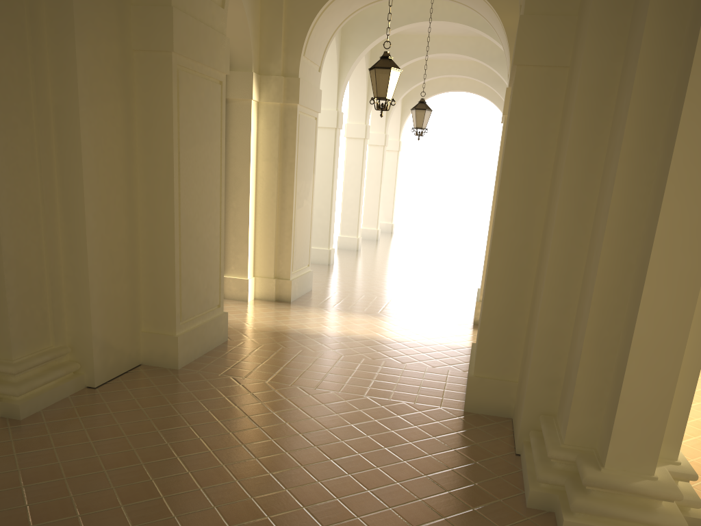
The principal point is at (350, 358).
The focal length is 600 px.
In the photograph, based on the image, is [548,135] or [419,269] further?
[419,269]

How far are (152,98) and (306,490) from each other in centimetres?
467

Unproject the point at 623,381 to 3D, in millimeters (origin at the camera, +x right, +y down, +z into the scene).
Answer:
(1956, 165, 4287)

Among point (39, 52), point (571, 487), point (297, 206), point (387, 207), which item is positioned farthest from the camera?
point (387, 207)

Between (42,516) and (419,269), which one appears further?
(419,269)

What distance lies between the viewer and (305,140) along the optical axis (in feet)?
37.3

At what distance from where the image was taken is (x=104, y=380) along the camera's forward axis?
22.2 feet

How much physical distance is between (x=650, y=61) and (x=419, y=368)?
480 centimetres

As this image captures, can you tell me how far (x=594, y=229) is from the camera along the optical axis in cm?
479

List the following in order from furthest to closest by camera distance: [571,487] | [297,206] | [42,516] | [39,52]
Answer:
[297,206], [39,52], [571,487], [42,516]

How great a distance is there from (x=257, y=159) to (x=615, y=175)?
7.94 m

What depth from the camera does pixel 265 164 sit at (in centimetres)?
1096

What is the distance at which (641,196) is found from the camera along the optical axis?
14.0ft

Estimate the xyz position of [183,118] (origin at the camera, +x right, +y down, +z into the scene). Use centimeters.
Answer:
(-191, -274, 683)

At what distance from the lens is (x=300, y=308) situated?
11180mm

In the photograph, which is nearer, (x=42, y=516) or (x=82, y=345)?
(x=42, y=516)

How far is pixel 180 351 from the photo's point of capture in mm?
7406

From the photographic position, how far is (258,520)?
14.4 ft

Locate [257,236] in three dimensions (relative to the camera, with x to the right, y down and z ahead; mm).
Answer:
(-1759, -2314, 11368)

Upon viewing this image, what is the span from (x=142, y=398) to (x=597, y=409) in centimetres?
451

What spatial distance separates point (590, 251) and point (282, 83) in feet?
24.7

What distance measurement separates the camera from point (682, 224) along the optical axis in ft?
12.9

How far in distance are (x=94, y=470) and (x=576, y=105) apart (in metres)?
4.92
